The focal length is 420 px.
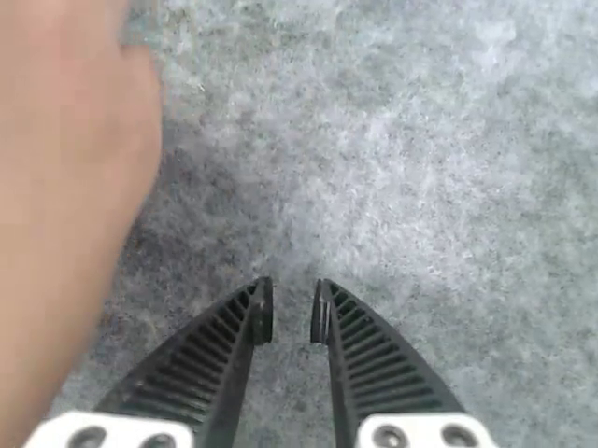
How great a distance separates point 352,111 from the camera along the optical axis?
0.152 m

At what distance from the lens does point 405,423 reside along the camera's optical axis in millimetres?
75

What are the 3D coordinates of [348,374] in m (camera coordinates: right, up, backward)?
(0.009, -0.034, -0.095)

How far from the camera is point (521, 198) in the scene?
0.148 m

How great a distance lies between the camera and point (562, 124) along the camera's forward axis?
5.99 inches

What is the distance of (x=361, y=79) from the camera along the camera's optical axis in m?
0.154

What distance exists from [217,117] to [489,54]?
0.336 feet

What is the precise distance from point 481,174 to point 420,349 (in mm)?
64

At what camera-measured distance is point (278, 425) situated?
5.34 inches

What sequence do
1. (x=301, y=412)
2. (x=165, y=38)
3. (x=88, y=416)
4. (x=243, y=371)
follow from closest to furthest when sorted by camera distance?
(x=88, y=416) < (x=243, y=371) < (x=301, y=412) < (x=165, y=38)

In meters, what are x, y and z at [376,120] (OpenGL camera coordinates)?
(0.025, 0.037, -0.152)

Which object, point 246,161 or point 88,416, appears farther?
point 246,161

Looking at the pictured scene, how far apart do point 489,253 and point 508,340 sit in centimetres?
2.9

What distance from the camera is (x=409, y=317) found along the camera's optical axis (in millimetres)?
141

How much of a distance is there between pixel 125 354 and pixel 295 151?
89 mm

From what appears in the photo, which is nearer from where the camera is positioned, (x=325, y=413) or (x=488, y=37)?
(x=325, y=413)

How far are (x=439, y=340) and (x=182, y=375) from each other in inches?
3.43

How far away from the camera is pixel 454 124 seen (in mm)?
152

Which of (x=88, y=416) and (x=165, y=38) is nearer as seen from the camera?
(x=88, y=416)

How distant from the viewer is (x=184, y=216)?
14.6 centimetres

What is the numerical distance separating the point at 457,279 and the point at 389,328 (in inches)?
1.84

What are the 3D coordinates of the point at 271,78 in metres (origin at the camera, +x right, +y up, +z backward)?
(-0.013, 0.053, -0.154)

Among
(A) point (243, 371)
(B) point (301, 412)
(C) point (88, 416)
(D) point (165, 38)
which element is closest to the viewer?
(C) point (88, 416)
